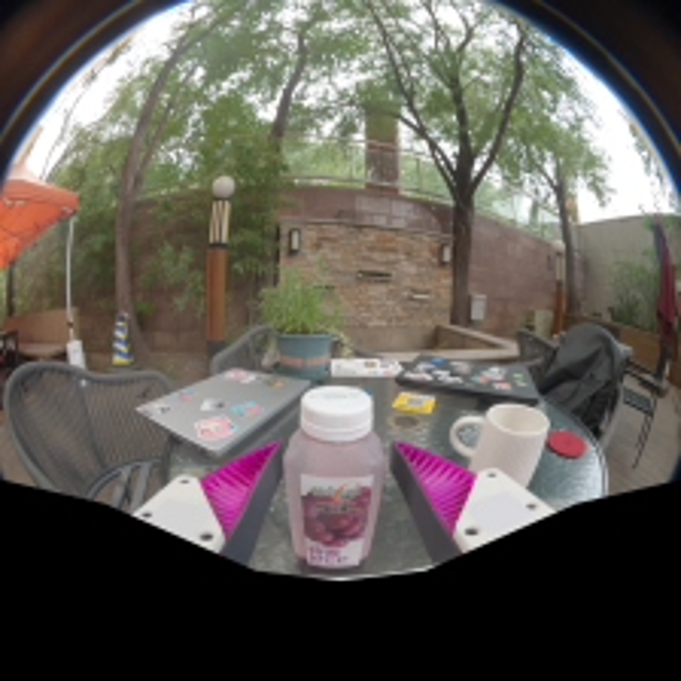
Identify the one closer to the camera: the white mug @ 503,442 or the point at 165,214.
The white mug @ 503,442.

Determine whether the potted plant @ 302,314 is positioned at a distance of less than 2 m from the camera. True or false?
True.

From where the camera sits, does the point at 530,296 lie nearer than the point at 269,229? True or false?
False.

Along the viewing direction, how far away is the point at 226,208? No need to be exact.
2.2 m.

